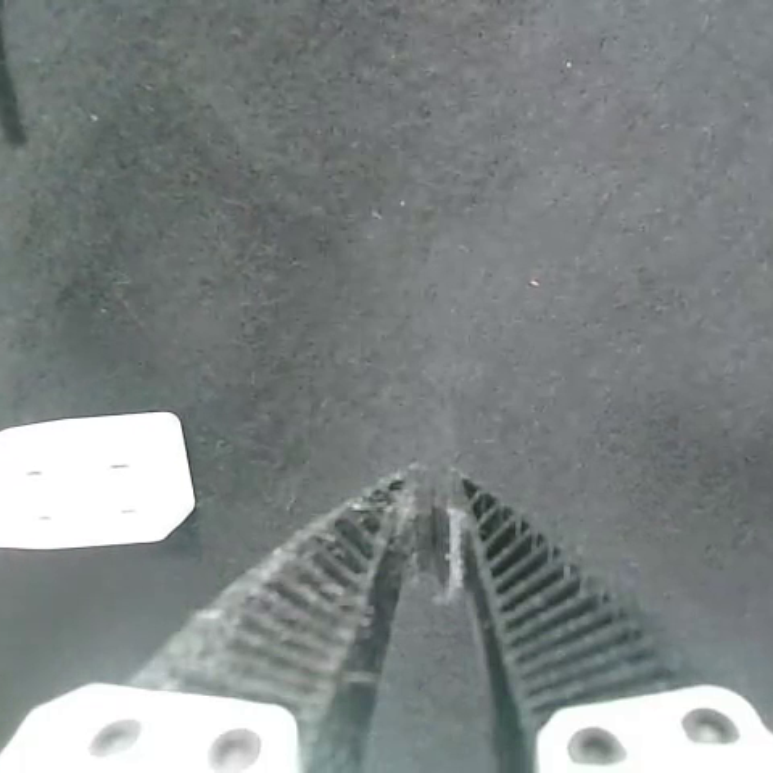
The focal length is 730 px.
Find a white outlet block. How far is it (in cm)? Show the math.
Location: (79, 477)
Endpoints: (78, 419), (88, 546)
Size in pixels = sqrt((88 - 78)^2 + (546 - 419)^2) = 127 px
Physical size ≈ 3.7 cm
Depth = focal length * physical size / size in pixels = 730 * 3.7 / 127 = 21.3 cm
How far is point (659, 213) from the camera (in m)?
0.182
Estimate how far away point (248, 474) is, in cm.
20.2
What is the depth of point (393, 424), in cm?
19.7
